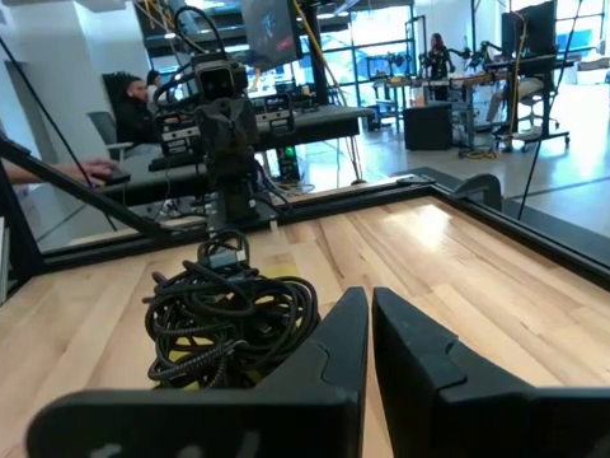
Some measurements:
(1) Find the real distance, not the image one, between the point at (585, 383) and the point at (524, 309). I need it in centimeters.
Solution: They're about 10.8 cm apart.
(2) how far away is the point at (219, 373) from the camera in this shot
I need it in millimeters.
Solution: The point at (219, 373) sits about 258 mm away.
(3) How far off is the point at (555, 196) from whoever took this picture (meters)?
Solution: It's 3.203 m away.
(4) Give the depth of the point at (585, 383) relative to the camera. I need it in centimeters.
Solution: That's 30.4 cm.
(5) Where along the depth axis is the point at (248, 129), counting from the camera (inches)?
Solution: Its depth is about 22.4 in.
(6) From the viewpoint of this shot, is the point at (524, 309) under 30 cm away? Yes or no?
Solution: no
